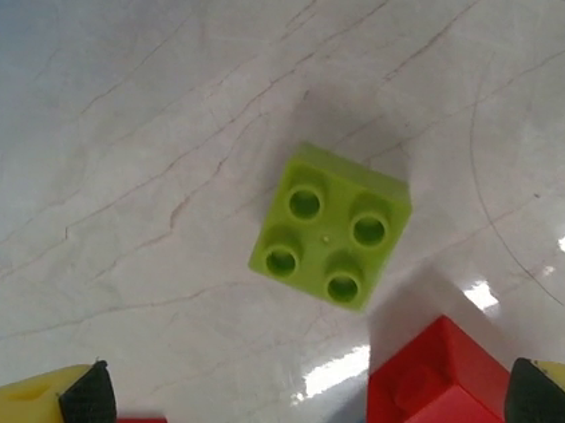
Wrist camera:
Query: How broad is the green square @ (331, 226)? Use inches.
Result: approximately 1.2 inches
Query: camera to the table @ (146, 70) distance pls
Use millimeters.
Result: approximately 142 millimeters
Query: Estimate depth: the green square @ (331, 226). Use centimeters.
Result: approximately 12.6 centimeters
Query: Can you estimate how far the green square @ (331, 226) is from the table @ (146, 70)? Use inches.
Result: approximately 2.6 inches
